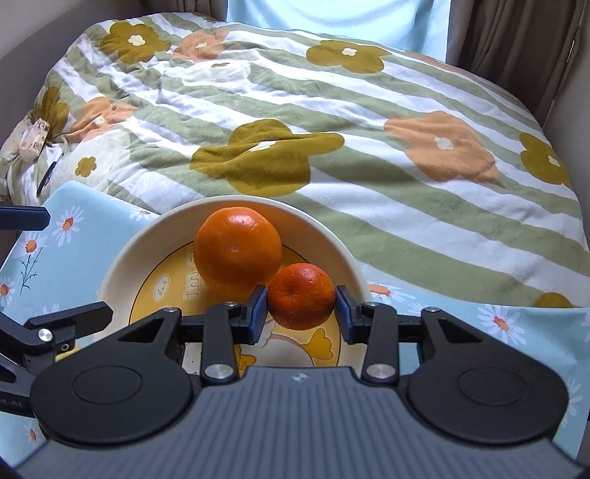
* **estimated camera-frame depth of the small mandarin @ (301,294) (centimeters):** 13
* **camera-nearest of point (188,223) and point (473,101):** point (188,223)
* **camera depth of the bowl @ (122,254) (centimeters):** 18
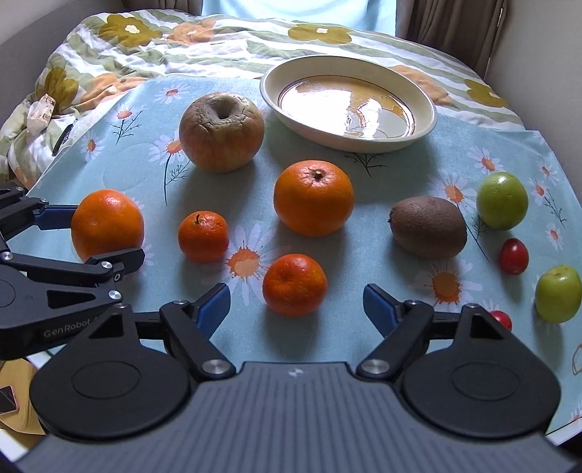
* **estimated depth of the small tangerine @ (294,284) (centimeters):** 15
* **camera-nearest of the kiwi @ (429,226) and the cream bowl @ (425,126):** kiwi
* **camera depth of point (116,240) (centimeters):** 15
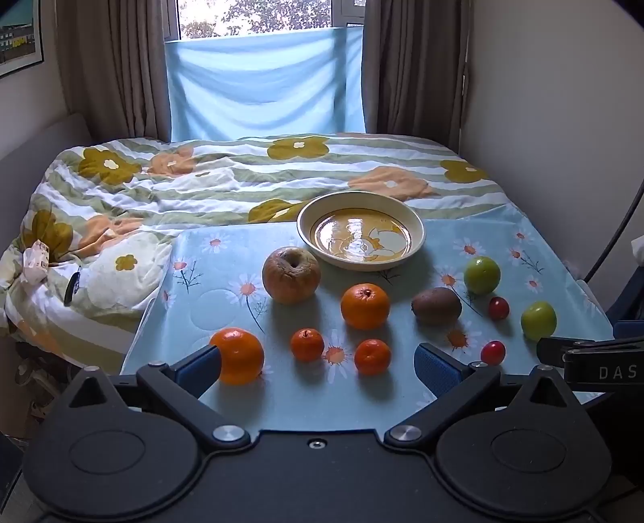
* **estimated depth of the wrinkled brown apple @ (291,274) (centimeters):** 34
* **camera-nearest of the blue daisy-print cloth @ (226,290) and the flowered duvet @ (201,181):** blue daisy-print cloth
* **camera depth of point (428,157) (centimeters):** 119
